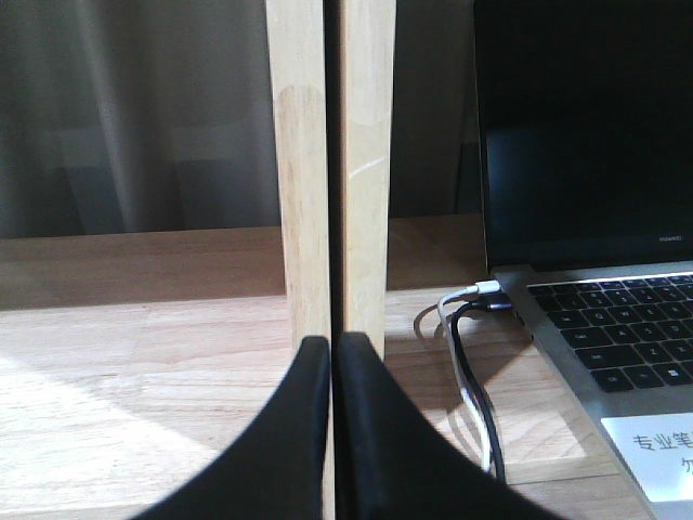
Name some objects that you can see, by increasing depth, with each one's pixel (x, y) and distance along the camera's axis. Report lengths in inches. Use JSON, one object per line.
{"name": "white cable", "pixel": [489, 286], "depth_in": 15.9}
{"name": "silver laptop", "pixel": [586, 112], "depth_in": 16.7}
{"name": "dark gray curtain", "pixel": [131, 115], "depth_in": 22.1}

